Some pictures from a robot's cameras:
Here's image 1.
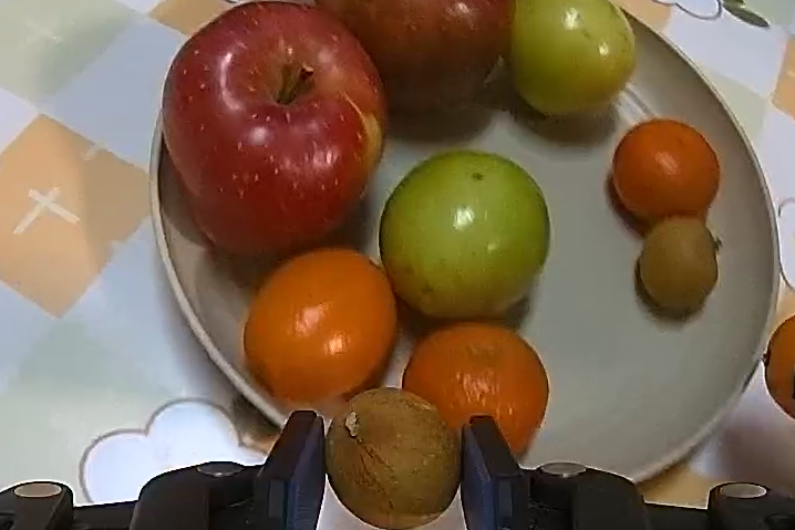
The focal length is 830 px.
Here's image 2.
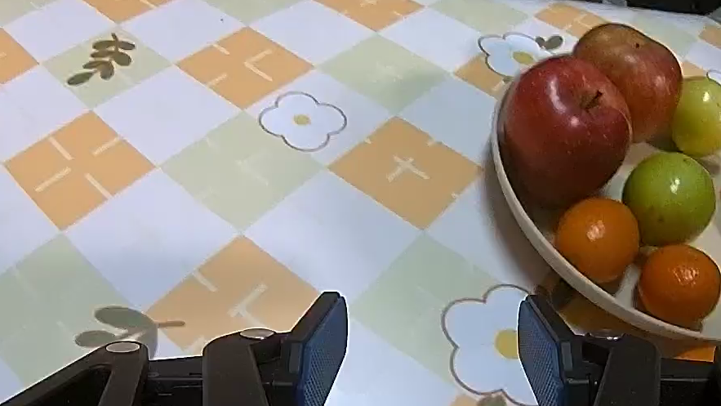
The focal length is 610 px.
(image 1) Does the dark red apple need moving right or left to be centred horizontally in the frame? Right
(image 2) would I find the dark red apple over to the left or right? Right
